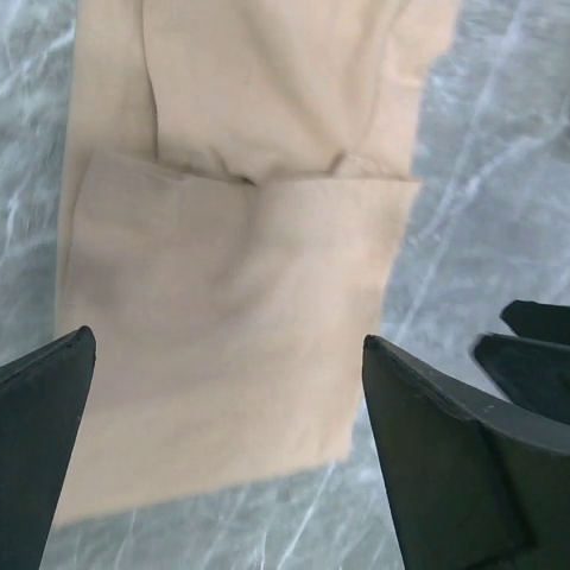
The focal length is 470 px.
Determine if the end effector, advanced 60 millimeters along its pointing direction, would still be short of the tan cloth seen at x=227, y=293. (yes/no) Yes
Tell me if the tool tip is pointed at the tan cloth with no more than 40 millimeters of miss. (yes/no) No
